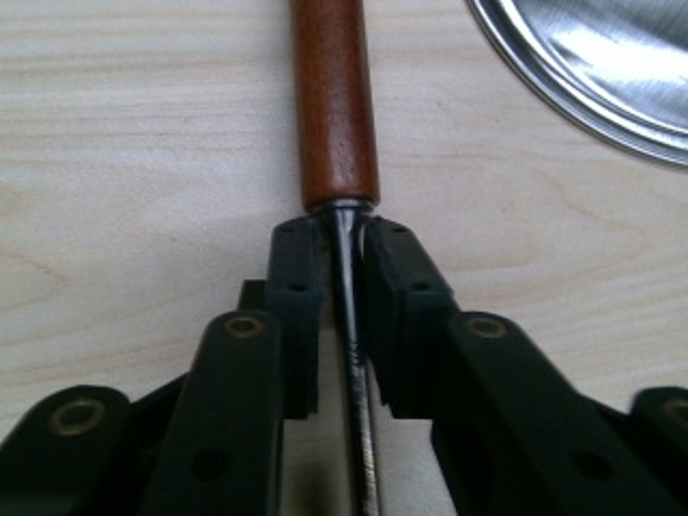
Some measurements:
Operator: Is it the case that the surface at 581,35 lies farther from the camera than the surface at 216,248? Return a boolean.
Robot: true
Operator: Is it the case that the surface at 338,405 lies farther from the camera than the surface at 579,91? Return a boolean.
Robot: false
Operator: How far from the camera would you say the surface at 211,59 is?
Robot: 12 centimeters
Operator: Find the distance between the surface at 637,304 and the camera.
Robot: 13 centimeters
